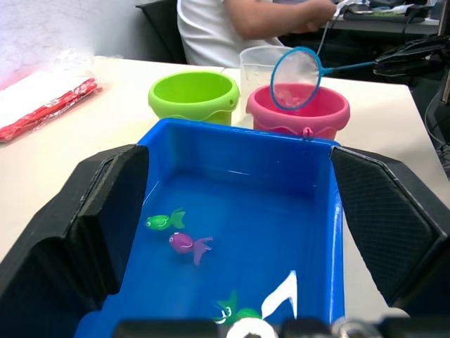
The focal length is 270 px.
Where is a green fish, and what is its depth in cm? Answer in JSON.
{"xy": [159, 222], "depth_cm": 25.5}
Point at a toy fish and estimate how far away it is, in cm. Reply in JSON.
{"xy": [183, 244], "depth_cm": 23.4}
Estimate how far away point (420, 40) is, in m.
0.249
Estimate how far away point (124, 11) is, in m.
0.777
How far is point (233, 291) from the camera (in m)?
0.206
